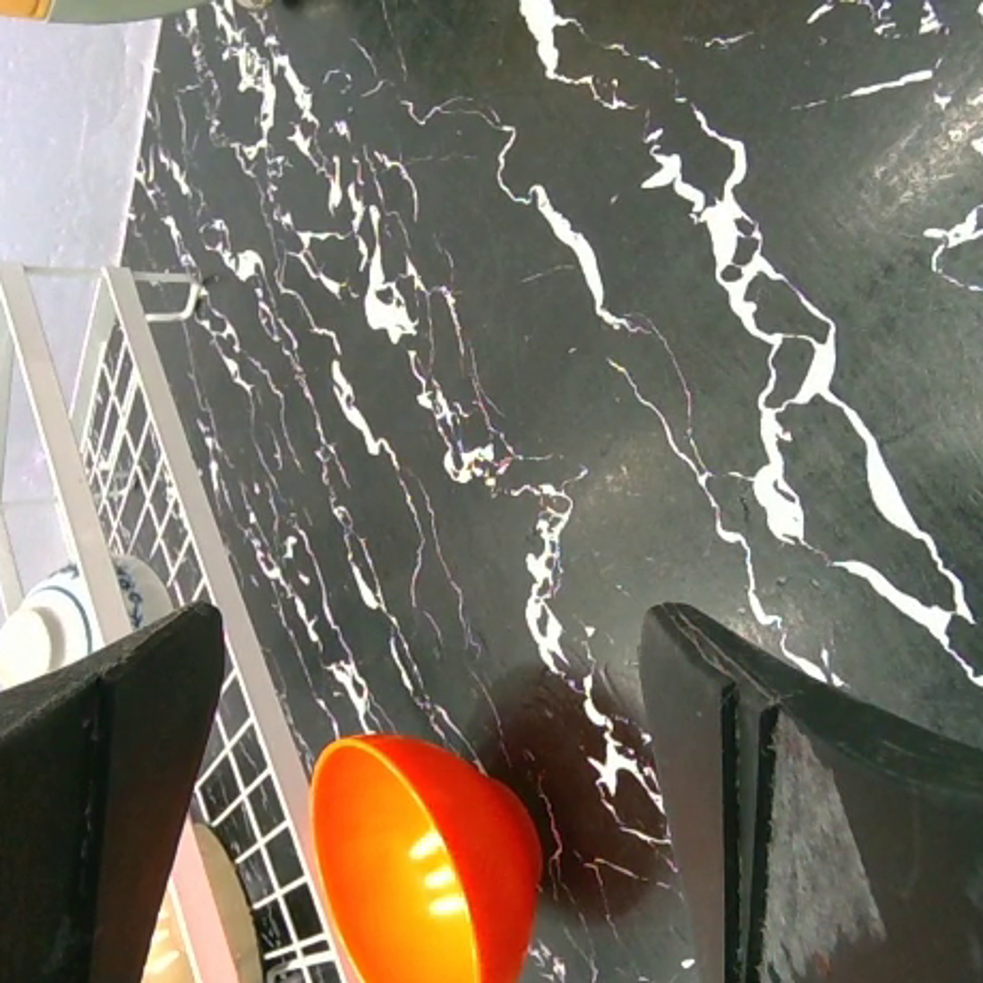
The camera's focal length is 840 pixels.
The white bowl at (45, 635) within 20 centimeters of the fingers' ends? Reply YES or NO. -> NO
